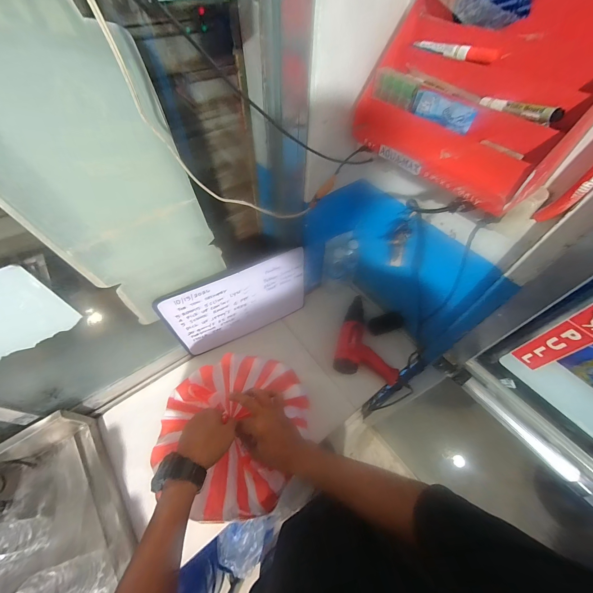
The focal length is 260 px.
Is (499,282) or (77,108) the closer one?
(77,108)

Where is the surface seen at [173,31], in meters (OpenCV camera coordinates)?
(-0.238, -0.513, 0.510)

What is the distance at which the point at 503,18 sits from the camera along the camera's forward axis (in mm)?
355

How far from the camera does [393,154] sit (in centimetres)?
45.5

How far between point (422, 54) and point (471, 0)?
0.242ft

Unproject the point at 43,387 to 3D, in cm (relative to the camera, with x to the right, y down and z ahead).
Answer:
(-54.7, 19.6, 57.0)

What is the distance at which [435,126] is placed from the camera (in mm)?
408

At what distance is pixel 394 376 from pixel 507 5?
2.436 feet

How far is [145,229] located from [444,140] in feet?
1.686

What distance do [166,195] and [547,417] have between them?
902mm

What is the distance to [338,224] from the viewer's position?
813 millimetres

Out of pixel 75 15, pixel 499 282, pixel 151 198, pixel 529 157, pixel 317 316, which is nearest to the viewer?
pixel 75 15

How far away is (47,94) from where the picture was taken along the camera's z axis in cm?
29.3

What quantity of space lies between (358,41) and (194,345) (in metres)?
0.771

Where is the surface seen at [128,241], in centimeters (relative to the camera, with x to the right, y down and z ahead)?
(-29.8, -9.7, 46.9)

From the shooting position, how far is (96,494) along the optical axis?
58.9cm

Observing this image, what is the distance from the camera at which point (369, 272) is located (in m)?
0.867

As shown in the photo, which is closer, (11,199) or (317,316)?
(11,199)

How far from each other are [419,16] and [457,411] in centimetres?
153.7

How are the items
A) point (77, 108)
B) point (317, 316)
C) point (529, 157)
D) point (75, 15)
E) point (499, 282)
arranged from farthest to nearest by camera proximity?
1. point (317, 316)
2. point (499, 282)
3. point (529, 157)
4. point (77, 108)
5. point (75, 15)

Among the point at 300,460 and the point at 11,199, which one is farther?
the point at 300,460

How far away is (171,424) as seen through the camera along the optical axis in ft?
1.744

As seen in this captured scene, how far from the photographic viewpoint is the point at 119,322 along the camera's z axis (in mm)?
678
